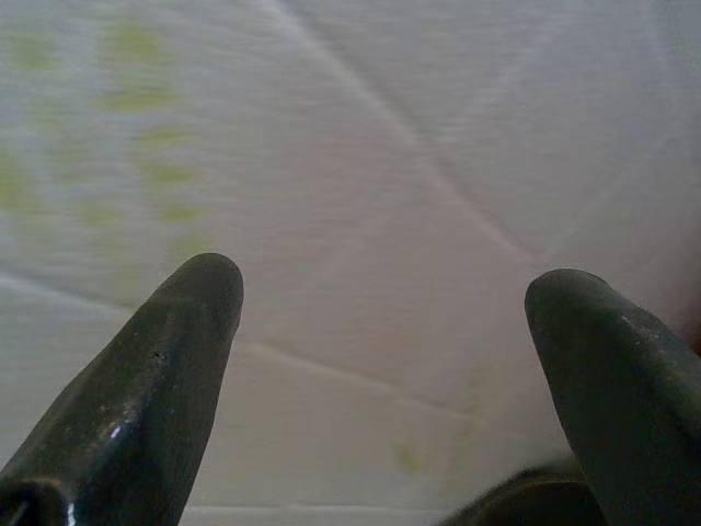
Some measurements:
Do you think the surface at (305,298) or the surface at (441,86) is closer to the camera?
The surface at (441,86).
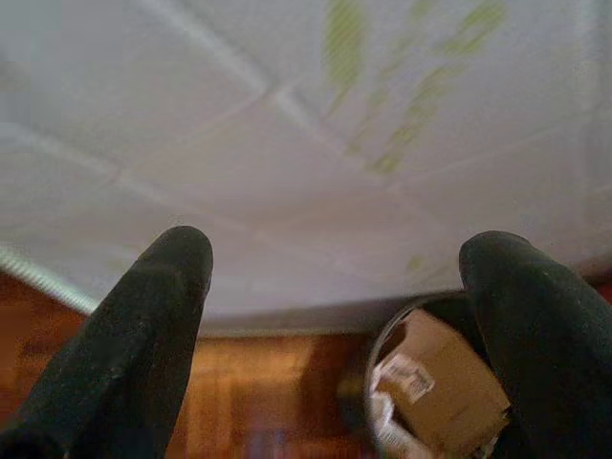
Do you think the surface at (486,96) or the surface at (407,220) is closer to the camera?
The surface at (486,96).
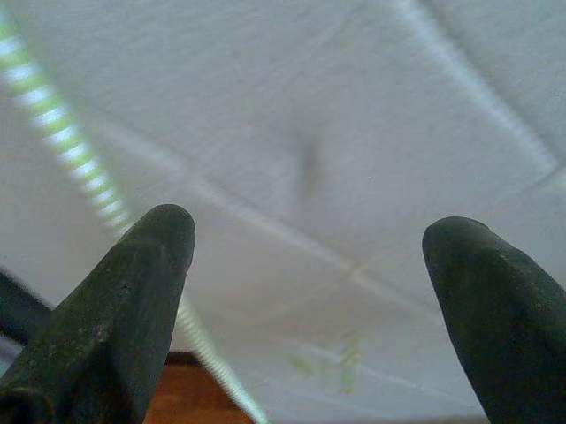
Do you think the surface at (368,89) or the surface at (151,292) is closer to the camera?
The surface at (151,292).
